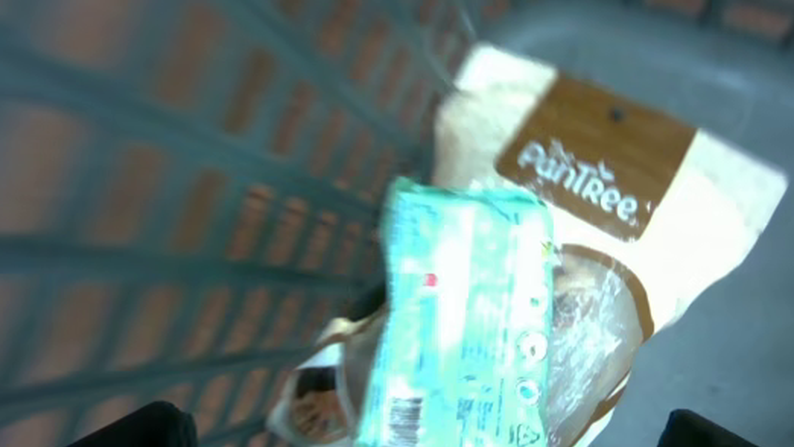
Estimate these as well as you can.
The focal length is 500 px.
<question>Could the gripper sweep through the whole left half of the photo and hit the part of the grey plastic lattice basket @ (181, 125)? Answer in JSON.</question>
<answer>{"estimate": "yes"}</answer>
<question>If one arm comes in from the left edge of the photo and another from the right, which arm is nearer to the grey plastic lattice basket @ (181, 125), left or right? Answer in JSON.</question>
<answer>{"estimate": "left"}</answer>
